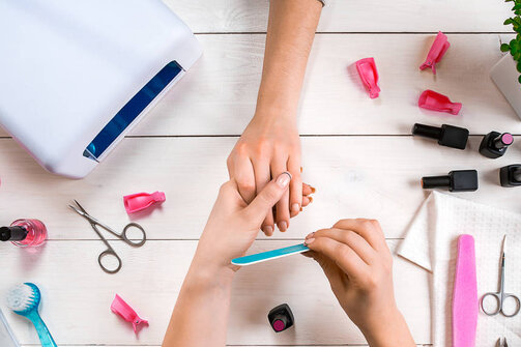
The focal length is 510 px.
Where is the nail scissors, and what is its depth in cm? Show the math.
Position in the image: (500, 293)
Edge pixels: (500, 313), (505, 235)
Apparent size = √((505 - 500)² + (313 - 235)²) = 78 px
Real size ≈ 9.4 cm
Depth = focal length × real size / apparent size = 510 × 9.4 / 78 = 61.5 cm
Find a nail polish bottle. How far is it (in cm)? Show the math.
Position in the image: (453, 181)
Edge pixels: (421, 182), (476, 180)
Apparent size = √((476 - 421)² + (182 - 180)²) = 55 px
Real size ≈ 6.8 cm
Depth = focal length × real size / apparent size = 510 × 6.8 / 55 = 63.1 cm
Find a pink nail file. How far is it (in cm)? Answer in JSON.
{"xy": [464, 310], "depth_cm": 61.2}
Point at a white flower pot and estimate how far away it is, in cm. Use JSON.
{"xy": [513, 87], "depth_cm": 61.9}
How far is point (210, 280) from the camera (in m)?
0.547
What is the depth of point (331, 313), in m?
0.623
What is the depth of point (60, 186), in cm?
64.3
